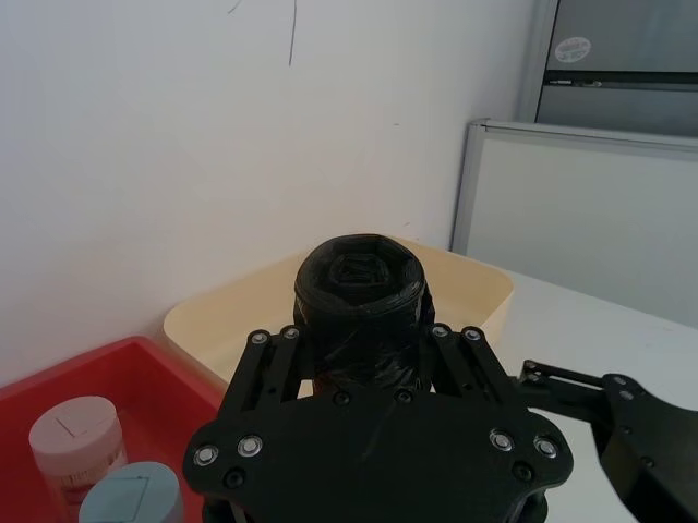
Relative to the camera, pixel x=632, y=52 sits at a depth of 95.1 cm.
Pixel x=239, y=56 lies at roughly 39.7 cm from the camera.
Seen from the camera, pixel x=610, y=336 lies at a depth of 61.6 cm.
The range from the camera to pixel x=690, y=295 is 75.1 cm.
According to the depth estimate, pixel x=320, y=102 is 50.0 cm from the camera.
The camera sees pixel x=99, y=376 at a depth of 36.9 cm.
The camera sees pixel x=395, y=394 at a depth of 11.6 cm.
